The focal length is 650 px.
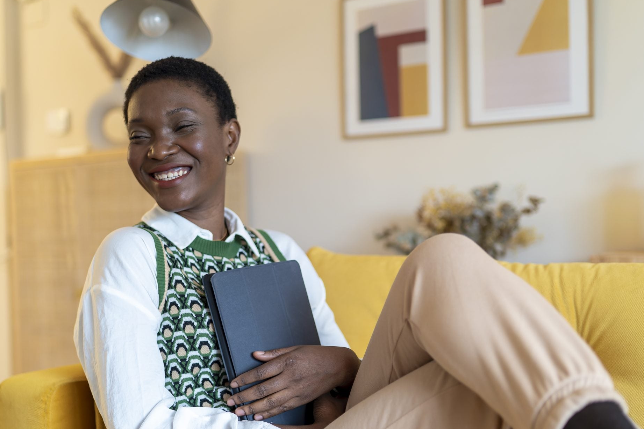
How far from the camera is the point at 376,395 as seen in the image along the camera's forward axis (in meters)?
0.97

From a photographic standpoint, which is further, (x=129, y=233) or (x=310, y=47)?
(x=310, y=47)

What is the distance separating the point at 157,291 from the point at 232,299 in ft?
0.44

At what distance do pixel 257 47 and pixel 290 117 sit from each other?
35 centimetres

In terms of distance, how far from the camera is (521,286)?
85cm

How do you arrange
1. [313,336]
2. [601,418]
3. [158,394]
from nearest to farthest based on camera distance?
[601,418] → [158,394] → [313,336]

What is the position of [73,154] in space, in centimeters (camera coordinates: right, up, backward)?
(-115, 28, -297)

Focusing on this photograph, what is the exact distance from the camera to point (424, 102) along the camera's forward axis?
2450mm

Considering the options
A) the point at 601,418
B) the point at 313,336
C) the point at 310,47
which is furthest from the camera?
the point at 310,47

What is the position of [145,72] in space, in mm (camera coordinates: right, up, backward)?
(-355, 285, -1306)

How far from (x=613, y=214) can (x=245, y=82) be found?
157cm

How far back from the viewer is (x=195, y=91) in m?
1.31

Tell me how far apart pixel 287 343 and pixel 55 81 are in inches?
109

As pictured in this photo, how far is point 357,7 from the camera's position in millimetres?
2577

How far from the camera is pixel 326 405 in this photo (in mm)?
1198

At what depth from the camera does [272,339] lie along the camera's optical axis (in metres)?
1.21

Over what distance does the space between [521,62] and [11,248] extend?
2.83 m

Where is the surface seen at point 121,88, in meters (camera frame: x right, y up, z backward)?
(-0.96, 0.60, -3.10)

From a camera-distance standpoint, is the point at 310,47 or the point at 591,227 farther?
the point at 310,47

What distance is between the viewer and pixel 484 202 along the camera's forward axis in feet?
7.38

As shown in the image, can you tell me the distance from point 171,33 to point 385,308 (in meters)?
1.79

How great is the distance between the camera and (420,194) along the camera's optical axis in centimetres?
246

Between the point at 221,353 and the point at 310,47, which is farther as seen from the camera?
the point at 310,47
